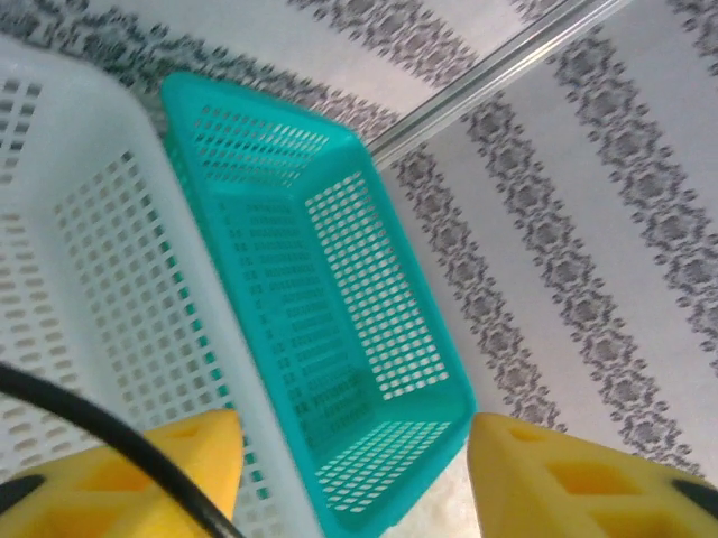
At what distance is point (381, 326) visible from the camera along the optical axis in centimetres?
49.4

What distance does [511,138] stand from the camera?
62.6cm

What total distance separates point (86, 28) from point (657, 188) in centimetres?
61.6

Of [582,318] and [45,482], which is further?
[582,318]

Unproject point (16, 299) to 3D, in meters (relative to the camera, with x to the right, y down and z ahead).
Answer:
(-0.205, 0.017, 0.267)

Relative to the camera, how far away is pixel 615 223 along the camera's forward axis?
1.876 feet

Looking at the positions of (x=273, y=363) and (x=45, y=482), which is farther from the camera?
(x=273, y=363)

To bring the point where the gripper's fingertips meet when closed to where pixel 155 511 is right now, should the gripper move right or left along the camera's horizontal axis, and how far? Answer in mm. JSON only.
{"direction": "left", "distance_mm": 27}

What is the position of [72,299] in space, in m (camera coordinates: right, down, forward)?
(-0.183, 0.018, 0.286)

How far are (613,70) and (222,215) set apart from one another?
0.509 meters

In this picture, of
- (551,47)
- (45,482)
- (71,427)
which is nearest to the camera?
(45,482)

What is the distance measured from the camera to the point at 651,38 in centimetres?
52.2

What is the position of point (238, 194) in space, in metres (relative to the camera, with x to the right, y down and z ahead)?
(-0.119, -0.082, 0.463)

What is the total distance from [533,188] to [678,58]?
0.213 meters

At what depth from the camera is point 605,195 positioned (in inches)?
22.59

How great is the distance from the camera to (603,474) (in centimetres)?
7.0

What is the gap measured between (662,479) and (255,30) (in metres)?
0.413

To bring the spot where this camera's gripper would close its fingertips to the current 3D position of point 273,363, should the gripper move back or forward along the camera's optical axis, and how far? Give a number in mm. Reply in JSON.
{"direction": "forward", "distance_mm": 178}

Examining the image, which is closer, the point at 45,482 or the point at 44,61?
the point at 45,482

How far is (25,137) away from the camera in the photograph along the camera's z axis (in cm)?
26.3

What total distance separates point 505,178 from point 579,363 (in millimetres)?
284

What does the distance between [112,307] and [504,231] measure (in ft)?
1.757

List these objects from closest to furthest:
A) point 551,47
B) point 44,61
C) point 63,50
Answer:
1. point 44,61
2. point 63,50
3. point 551,47

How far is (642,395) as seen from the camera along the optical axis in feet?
1.912

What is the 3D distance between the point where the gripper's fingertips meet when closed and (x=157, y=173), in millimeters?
232

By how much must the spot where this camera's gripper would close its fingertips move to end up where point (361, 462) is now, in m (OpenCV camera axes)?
(0.008, 0.127, 0.281)

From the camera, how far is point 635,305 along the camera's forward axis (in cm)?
57.3
